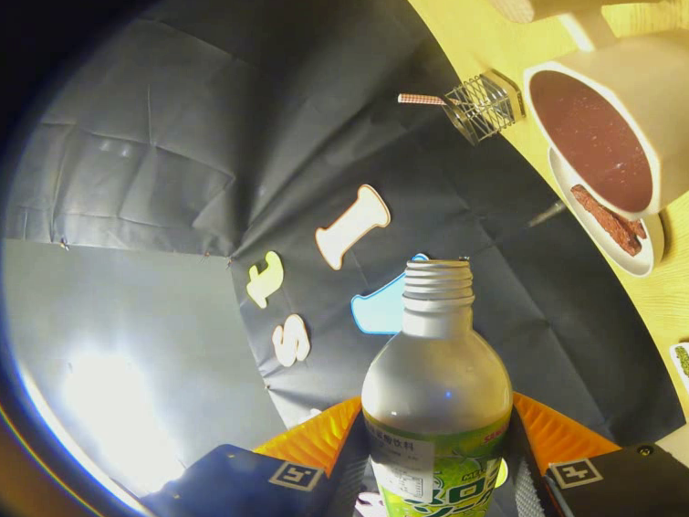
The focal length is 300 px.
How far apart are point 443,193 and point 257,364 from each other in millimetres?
1089

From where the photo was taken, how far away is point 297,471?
0.068 metres

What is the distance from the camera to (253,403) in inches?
42.72

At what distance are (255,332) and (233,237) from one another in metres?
0.505

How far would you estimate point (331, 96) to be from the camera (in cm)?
82.9

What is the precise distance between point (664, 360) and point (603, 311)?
0.587 ft

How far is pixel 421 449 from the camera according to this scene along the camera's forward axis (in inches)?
3.32

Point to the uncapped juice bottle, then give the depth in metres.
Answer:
[437, 410], 0.084 metres

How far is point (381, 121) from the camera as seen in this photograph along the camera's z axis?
87.2cm

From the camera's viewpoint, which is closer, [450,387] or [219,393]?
[450,387]

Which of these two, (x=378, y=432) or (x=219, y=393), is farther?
(x=219, y=393)

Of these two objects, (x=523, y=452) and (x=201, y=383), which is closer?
(x=523, y=452)

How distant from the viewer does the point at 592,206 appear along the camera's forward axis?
0.809 feet

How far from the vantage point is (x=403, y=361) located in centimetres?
9.9

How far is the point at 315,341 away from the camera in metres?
0.937

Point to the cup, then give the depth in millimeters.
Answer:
(649, 118), 35 millimeters

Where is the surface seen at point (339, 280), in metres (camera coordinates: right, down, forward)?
(-0.018, 0.075, 0.890)

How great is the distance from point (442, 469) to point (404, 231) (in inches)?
27.41

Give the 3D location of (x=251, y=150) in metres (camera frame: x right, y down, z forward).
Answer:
(-0.364, -0.438, 0.991)
